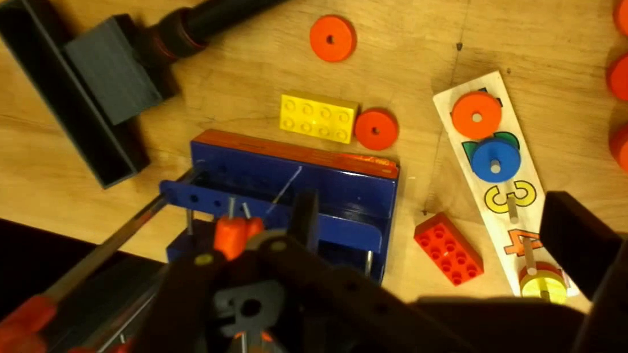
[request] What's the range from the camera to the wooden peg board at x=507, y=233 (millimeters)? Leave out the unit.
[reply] 367
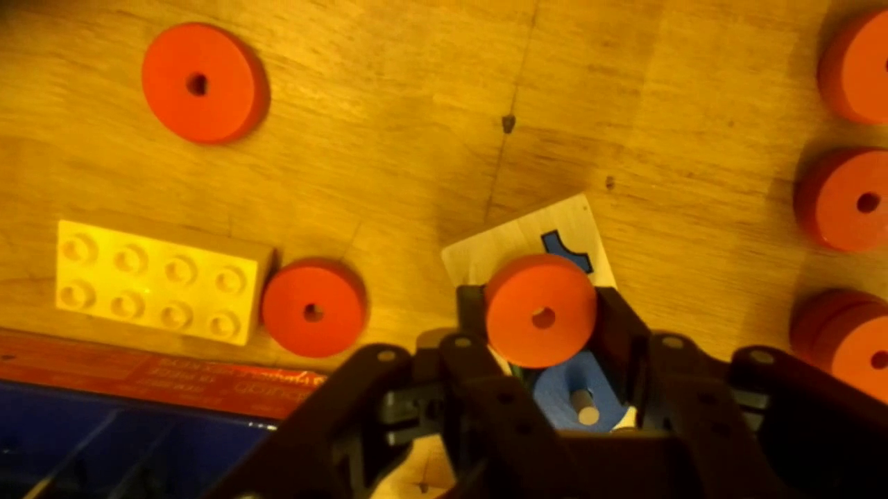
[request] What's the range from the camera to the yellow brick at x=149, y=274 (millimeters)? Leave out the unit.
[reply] 168
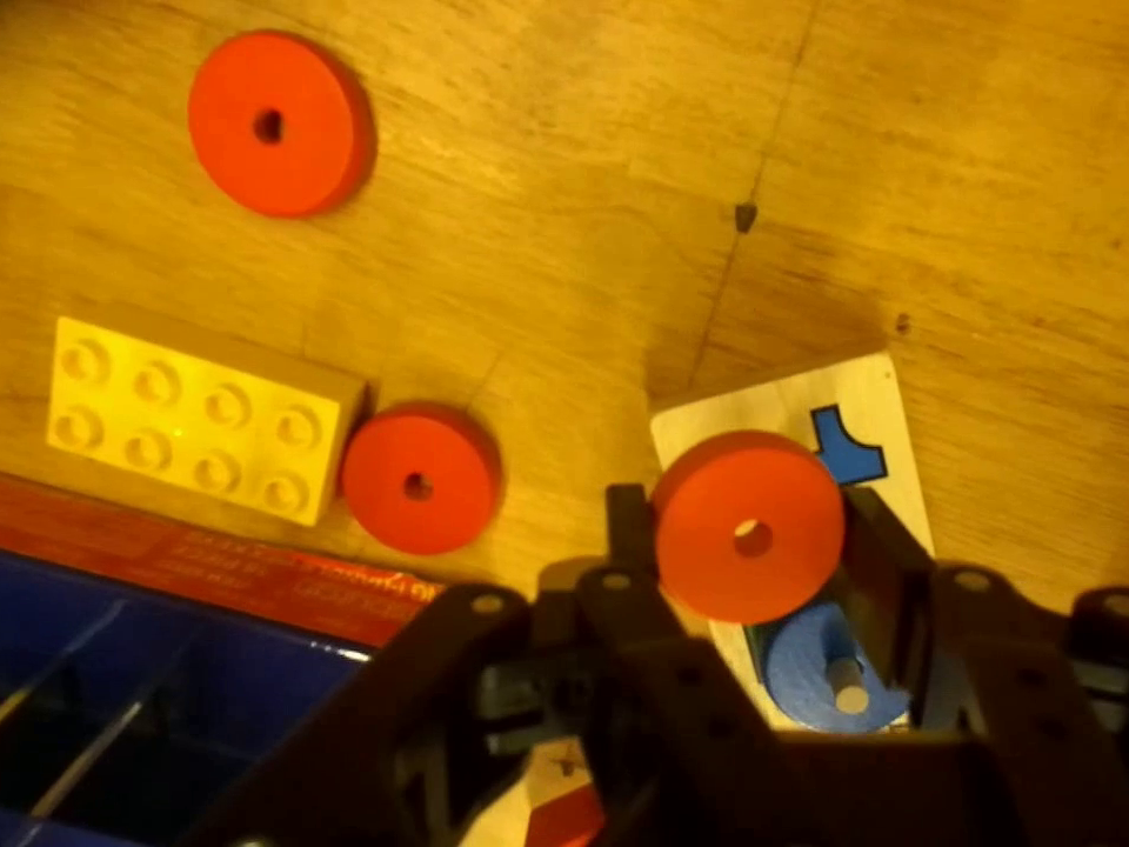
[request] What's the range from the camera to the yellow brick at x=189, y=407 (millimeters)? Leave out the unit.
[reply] 190
